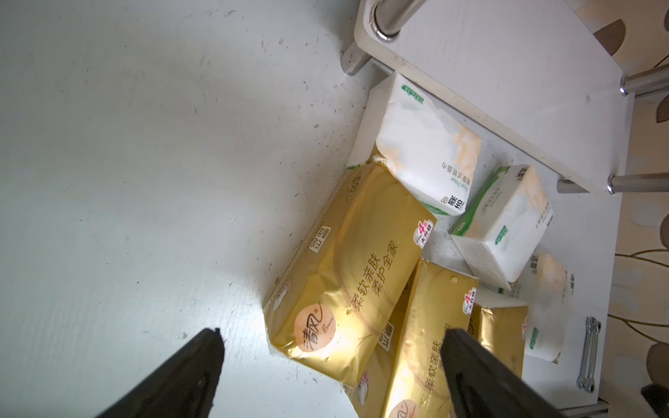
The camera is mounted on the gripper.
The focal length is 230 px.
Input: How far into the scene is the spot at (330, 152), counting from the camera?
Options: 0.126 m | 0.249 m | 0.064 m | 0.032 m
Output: 0.249 m
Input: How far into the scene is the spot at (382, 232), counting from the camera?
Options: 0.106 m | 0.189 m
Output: 0.189 m
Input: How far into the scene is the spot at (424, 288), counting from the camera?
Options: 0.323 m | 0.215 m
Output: 0.215 m
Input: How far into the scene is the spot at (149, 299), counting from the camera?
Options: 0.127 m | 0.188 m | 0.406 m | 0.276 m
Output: 0.188 m
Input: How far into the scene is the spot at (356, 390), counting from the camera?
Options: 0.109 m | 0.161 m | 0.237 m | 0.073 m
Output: 0.237 m
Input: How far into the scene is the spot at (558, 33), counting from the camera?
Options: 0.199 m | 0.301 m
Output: 0.301 m
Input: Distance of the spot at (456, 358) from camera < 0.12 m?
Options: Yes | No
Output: Yes
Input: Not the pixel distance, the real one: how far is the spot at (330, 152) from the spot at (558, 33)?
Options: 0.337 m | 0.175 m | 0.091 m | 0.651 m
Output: 0.337 m
